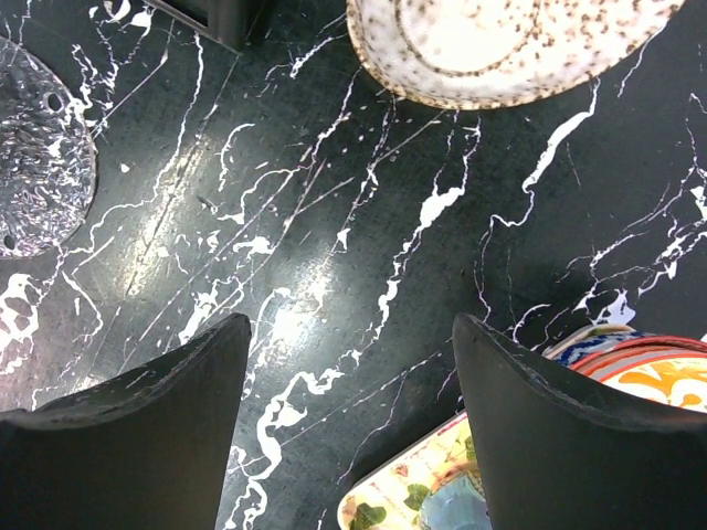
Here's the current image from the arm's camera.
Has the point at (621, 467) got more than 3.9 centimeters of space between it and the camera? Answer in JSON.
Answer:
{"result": true}
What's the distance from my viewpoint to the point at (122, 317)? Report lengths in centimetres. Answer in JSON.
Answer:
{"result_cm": 25.5}
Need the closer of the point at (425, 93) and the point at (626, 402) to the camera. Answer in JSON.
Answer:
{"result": "point at (626, 402)"}
